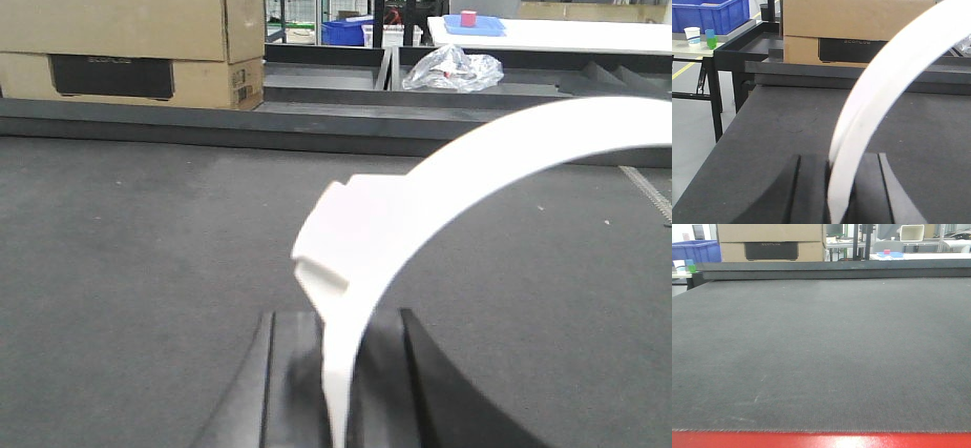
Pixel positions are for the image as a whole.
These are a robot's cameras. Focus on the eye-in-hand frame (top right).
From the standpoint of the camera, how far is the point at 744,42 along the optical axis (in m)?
1.63

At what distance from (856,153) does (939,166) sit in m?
0.64

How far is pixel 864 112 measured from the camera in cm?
8.5

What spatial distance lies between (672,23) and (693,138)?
0.80 metres

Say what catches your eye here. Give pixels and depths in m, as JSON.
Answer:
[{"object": "bin", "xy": [701, 9], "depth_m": 1.486}, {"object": "box", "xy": [853, 27], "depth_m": 0.929}, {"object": "pipe", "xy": [903, 69], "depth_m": 0.082}]

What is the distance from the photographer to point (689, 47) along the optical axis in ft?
4.78

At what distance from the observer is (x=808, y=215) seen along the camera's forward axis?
7.7cm

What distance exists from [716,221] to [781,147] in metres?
0.22

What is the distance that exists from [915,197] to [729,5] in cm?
139.1

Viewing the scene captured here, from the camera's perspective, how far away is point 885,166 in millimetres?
98

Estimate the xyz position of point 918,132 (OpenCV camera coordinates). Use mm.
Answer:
(246, 51, 785)

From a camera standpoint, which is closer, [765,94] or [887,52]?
[887,52]

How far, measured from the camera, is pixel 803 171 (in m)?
0.10

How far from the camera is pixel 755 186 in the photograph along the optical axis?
0.61m

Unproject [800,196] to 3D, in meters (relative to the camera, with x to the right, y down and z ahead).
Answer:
(-0.005, 0.022, 0.084)

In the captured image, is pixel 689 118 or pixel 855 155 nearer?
pixel 855 155

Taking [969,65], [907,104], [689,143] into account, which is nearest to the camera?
[907,104]

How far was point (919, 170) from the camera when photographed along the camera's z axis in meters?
0.66
